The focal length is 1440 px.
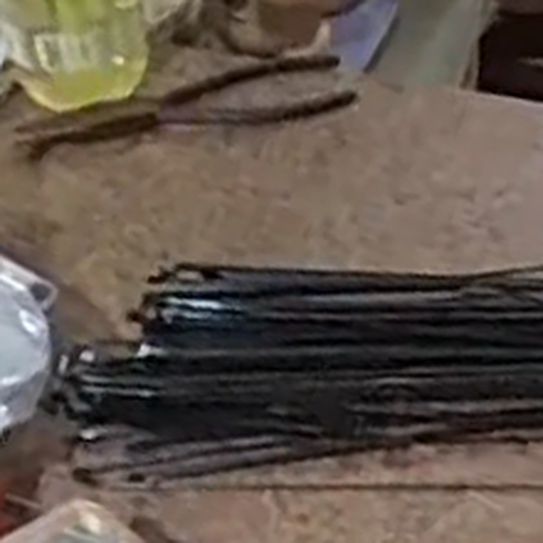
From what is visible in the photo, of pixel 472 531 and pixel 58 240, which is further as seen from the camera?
pixel 58 240

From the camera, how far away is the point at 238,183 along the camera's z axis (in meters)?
0.743

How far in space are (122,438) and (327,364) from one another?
0.091 metres

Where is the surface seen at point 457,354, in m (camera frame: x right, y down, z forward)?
(0.079, 0.035, 0.609)

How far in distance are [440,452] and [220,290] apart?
0.124 m

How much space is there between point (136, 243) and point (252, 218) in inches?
2.36

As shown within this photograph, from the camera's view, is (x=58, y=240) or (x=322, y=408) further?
(x=58, y=240)

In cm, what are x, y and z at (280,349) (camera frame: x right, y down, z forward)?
(0.4, 3.3, 61.4)

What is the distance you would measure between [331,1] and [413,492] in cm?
43.8

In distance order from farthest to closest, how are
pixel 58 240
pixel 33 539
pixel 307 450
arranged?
pixel 58 240 > pixel 307 450 > pixel 33 539

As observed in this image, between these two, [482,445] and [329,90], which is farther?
[329,90]

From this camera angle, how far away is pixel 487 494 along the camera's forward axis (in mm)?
570

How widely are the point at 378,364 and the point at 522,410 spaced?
0.064 metres

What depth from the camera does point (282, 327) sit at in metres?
0.621

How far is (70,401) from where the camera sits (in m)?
0.605

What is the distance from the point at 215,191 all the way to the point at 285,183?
36 millimetres

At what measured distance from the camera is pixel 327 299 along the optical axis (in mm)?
627

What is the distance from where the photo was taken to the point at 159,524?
22.52 inches

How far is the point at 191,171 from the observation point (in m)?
0.745

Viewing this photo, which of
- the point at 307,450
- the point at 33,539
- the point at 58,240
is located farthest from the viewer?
the point at 58,240

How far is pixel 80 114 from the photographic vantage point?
0.783m

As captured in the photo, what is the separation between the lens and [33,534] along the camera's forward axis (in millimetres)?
538

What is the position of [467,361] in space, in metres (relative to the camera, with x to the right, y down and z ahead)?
(0.083, 0.038, 0.608)
